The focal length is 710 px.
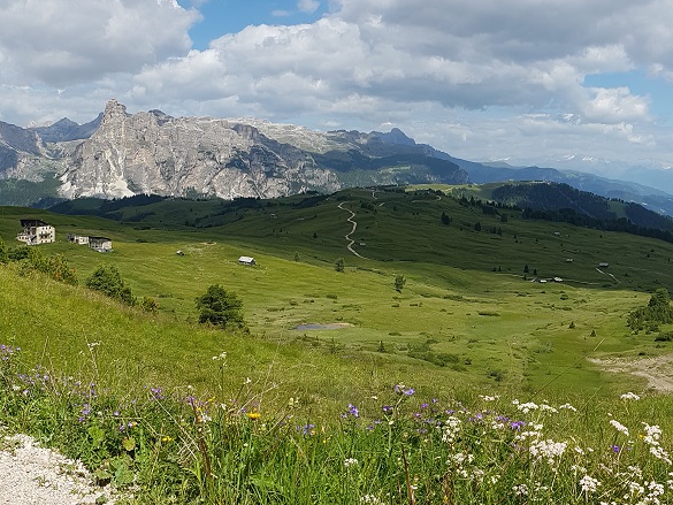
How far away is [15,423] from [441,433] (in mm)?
5744

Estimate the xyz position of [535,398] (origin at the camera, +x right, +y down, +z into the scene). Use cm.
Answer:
(314, 242, 1232)

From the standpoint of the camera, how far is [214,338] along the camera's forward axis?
36885mm

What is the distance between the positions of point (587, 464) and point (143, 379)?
925 cm

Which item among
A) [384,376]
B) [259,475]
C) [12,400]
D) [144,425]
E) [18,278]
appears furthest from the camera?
[384,376]

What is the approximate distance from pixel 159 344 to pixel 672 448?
2655 centimetres

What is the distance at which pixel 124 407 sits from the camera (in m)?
8.66

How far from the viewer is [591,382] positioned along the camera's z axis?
79.2 m

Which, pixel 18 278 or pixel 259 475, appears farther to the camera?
pixel 18 278

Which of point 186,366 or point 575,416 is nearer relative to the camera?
point 575,416

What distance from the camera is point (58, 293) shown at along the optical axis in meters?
33.6

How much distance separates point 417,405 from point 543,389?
89.4 feet

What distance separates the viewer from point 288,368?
122 feet

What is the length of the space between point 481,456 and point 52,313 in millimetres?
26654

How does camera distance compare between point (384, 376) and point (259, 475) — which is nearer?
point (259, 475)

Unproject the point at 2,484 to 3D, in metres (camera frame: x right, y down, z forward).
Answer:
(-3.70, 2.59, 7.30)

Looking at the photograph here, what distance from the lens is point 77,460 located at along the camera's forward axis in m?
8.08

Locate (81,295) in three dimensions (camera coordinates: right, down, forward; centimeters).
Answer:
(-1359, 228, 3593)

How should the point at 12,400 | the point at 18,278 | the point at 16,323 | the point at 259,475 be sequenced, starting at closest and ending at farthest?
the point at 259,475, the point at 12,400, the point at 16,323, the point at 18,278

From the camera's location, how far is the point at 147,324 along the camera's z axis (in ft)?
113

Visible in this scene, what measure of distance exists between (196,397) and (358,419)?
7.62 ft

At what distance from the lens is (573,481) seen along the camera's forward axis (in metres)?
6.01

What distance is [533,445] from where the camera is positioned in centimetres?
632
